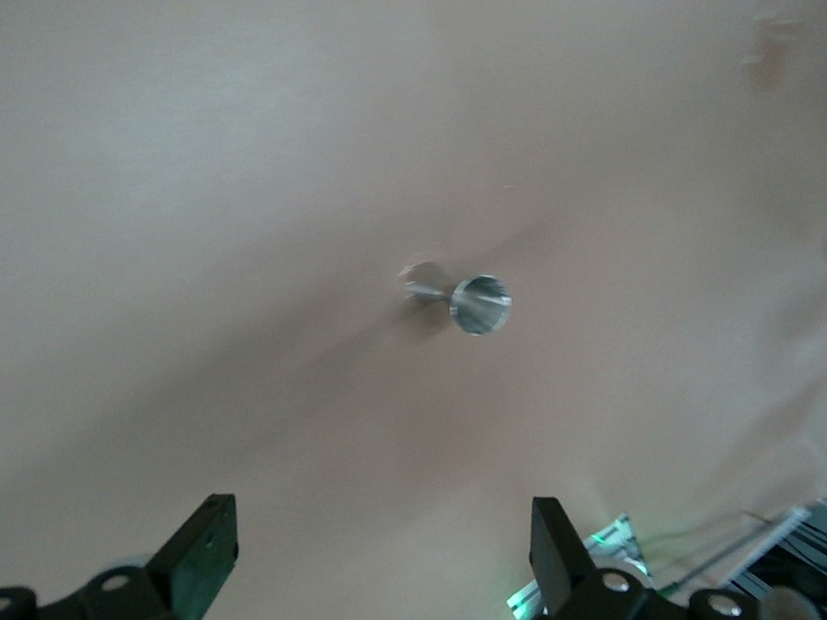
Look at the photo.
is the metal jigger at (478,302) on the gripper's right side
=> Yes
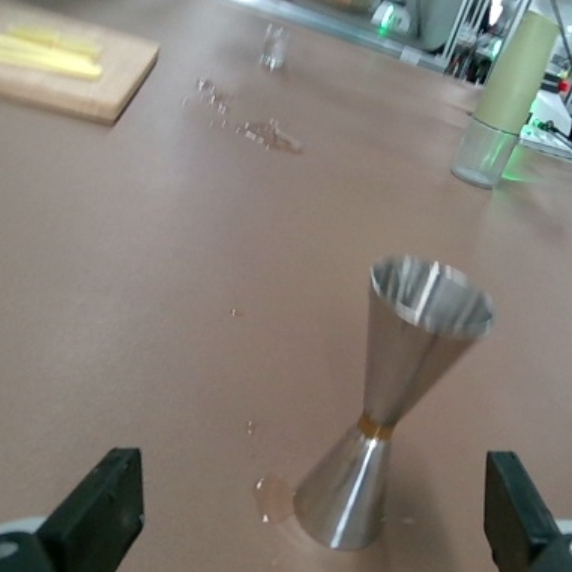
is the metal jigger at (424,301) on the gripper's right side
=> Yes
